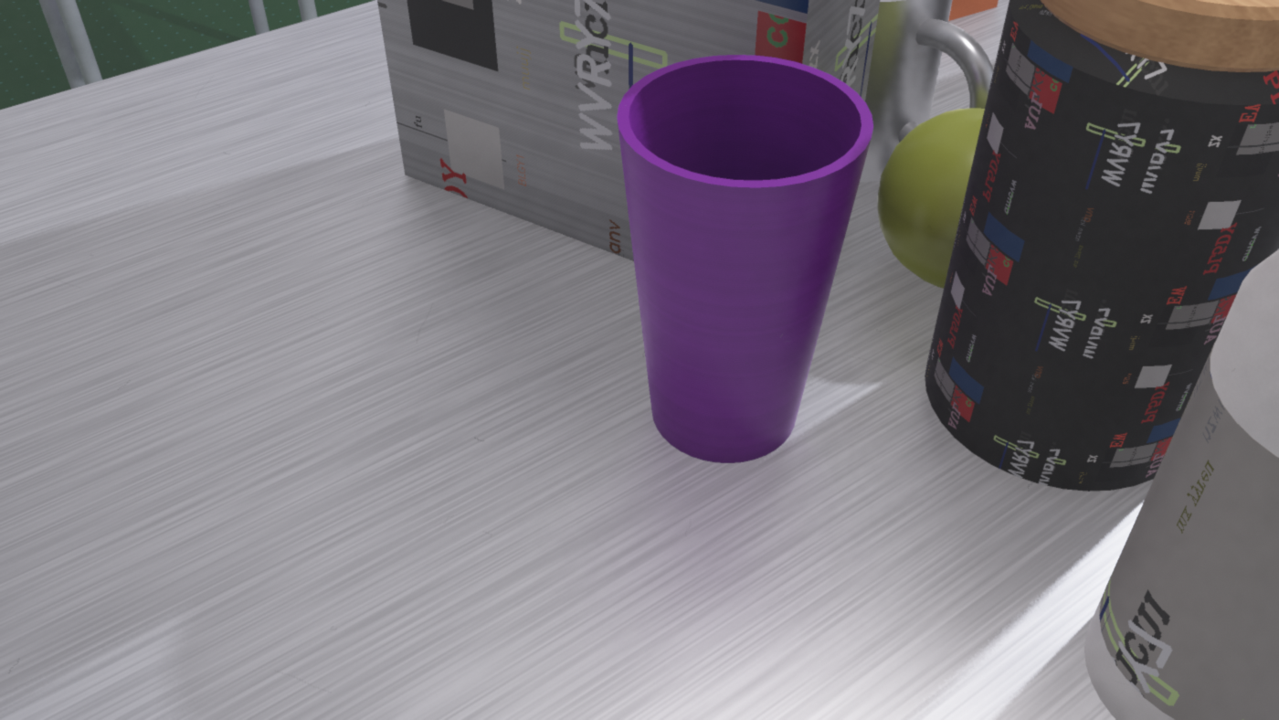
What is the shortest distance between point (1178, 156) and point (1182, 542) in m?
0.086

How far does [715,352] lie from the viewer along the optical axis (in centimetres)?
31.6

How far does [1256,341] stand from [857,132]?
0.115 meters

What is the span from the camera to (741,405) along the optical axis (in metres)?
0.332

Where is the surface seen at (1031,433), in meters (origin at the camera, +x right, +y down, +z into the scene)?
(0.111, 0.021, 0.328)

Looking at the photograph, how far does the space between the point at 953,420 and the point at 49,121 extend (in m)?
0.397

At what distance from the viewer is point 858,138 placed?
0.949 feet

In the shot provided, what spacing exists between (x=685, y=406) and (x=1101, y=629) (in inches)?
4.91

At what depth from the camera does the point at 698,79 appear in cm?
32.1

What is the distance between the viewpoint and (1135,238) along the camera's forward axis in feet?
0.911

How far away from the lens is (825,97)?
12.34 inches

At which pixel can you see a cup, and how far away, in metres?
(736, 239), 0.286 metres

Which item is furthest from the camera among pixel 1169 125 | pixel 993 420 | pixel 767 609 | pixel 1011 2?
pixel 993 420

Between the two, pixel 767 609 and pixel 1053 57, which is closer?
pixel 1053 57

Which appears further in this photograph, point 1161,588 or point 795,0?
point 795,0

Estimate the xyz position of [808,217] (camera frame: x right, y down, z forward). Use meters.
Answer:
(0.041, -0.035, 0.285)

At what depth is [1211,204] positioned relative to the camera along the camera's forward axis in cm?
26.9

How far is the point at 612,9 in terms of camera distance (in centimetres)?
36.3
